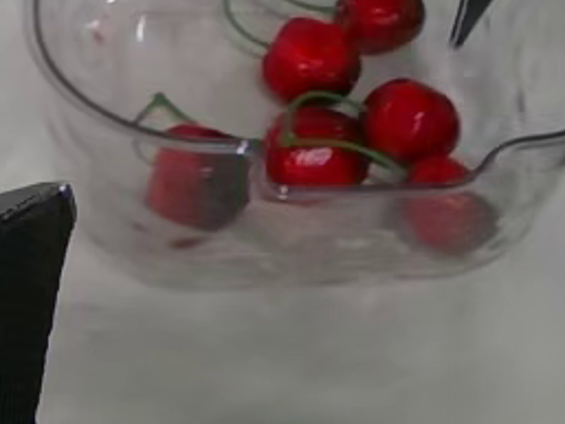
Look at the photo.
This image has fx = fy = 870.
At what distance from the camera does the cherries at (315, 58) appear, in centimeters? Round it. 27
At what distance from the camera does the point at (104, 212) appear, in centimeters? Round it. 25
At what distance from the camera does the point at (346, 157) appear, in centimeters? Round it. 25
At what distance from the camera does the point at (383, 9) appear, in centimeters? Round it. 29
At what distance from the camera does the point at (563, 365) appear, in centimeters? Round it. 25
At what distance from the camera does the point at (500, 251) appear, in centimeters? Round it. 26
